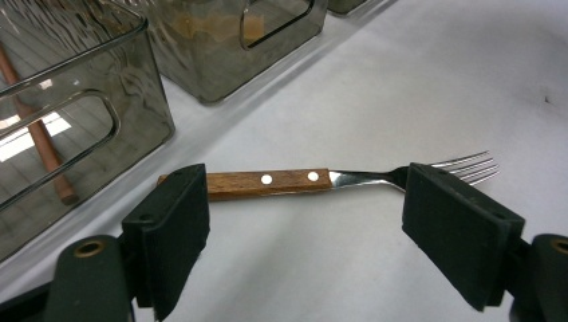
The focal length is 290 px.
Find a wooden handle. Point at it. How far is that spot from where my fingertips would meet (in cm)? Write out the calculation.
Where the fingertips would meet: at (308, 180), depth ~ 11.4 cm
Wooden handle: at (231, 185), depth ~ 16.3 cm
Ahead = object depth - fingertip depth = 16.3 - 11.4 = 4.9 cm
Right of the fingertips ~ -3.9 cm
Down from the fingertips ~ 0.6 cm
Total distance = sqrt(ahead**2 + right**2 + down**2) = sqrt(4.9**2 + (-3.9)**2 + 0.6**2) = 6.3 cm
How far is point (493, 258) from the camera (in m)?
0.066
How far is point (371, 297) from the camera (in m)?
0.144
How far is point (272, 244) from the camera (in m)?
0.156
